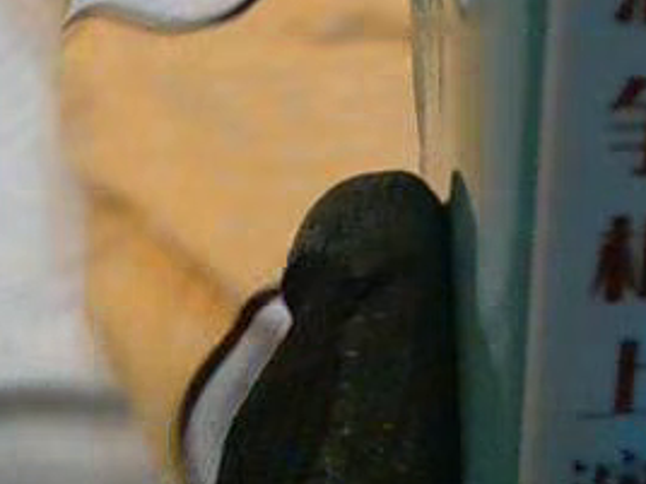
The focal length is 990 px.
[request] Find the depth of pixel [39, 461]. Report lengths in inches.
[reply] The camera is 16.9 inches from pixel [39, 461].
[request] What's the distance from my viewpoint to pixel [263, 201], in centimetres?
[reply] I'd estimate 35.6 centimetres.
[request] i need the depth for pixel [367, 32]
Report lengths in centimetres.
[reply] Close to 43.4 centimetres.
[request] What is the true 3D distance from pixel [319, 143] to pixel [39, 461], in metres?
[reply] About 0.179 metres apart.
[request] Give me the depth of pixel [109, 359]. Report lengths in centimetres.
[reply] Approximately 38.9 centimetres.
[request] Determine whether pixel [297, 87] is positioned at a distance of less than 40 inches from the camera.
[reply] Yep.
